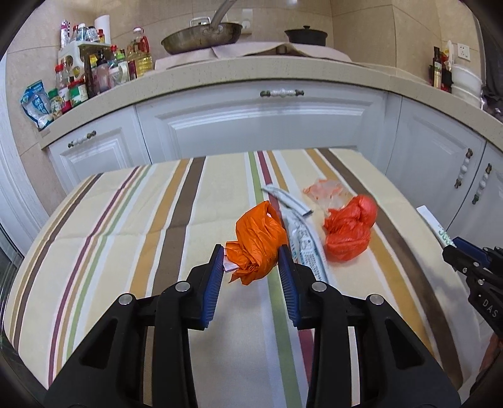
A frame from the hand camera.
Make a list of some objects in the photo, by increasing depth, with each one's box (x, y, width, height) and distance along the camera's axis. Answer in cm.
- white plastic packet: [281, 208, 48, 75], 17.9 cm
- clear plastic bag: [303, 179, 41, 36], 25.1 cm

